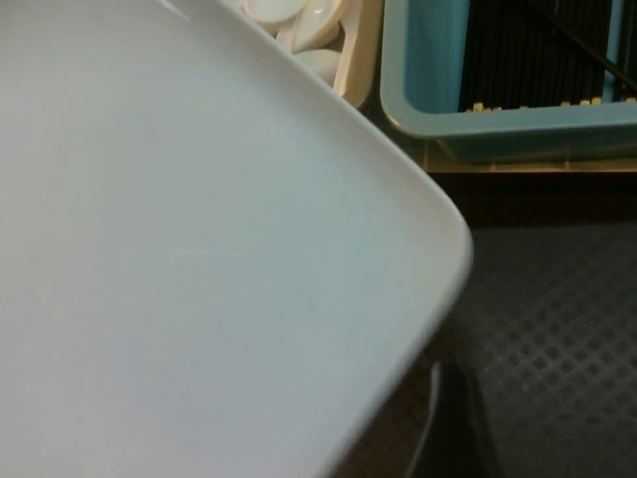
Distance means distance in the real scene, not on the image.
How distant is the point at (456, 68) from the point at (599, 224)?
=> 16.3 centimeters
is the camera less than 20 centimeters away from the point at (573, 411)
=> no
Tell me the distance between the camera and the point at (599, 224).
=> 37.0 centimeters
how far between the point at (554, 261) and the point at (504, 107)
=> 12.3 centimeters
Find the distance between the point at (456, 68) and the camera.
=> 45.2 centimeters
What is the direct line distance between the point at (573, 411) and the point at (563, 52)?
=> 25.7 centimeters
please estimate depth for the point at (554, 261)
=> 36.9 centimeters
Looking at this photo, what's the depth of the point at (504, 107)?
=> 42.5 centimeters
